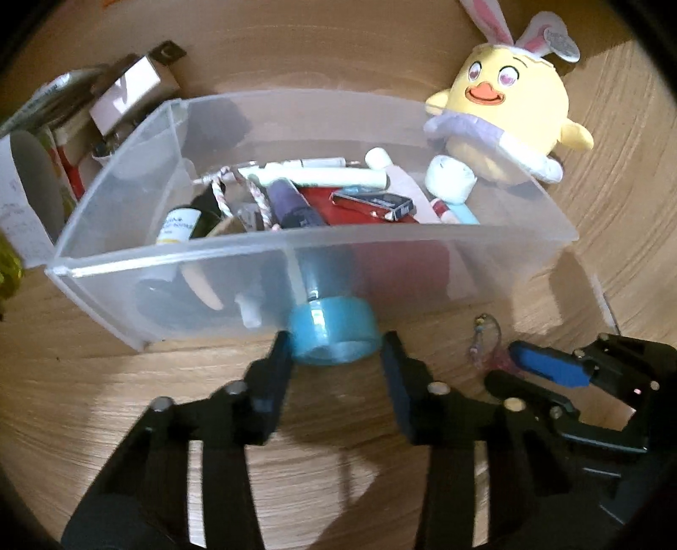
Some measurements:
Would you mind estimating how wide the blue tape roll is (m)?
0.037 meters wide.
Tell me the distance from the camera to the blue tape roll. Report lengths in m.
0.099 meters, roughly.
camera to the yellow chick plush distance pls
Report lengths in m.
About 0.173 meters from the camera.
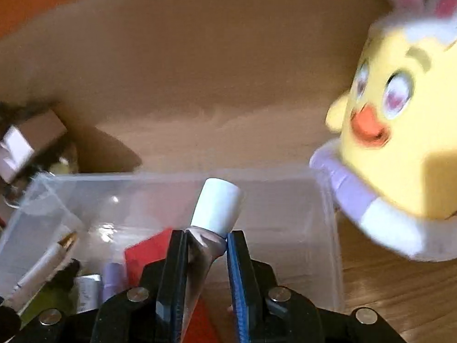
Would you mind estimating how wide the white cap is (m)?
0.020 meters wide.
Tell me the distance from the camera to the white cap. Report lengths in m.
0.124 meters, roughly.
